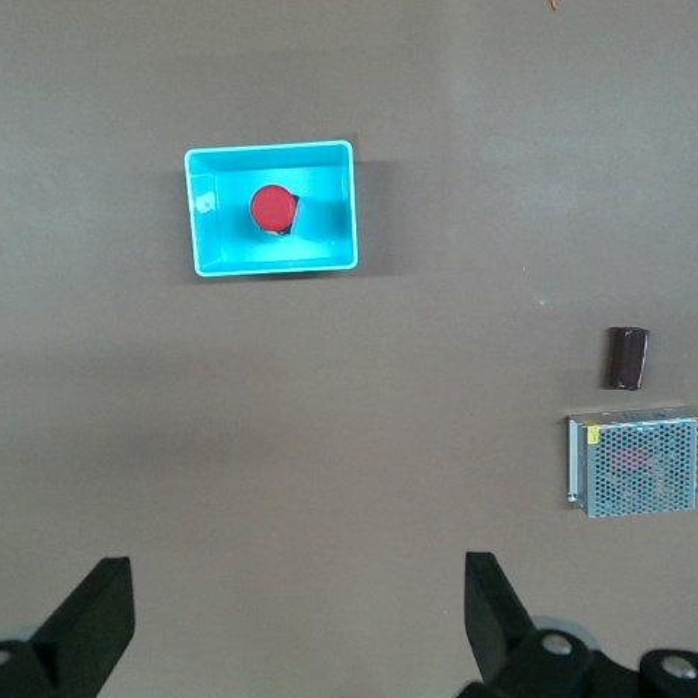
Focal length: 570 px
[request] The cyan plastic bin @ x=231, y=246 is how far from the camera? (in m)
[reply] 0.562 metres
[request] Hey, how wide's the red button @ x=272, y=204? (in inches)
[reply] 1.5 inches
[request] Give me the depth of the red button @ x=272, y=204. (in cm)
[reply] 47.9 centimetres
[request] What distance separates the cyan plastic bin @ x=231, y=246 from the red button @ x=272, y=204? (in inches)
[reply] 3.9 inches
